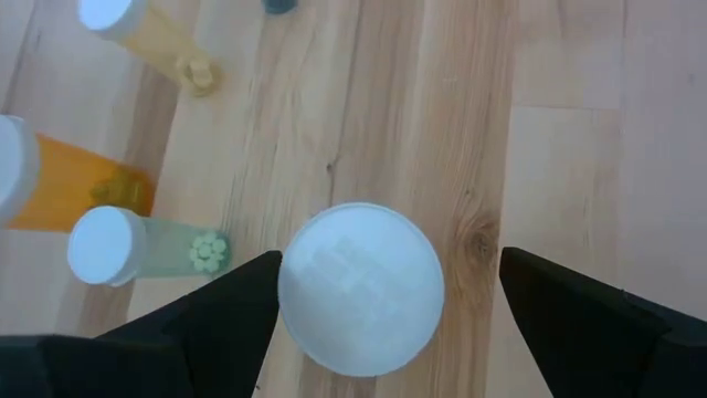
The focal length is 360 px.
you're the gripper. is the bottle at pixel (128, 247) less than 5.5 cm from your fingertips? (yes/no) No
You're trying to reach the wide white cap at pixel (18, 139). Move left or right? left
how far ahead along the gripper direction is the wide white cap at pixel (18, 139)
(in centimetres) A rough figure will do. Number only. 3
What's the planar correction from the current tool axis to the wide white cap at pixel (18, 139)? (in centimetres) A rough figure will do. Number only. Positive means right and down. [-13, -3]
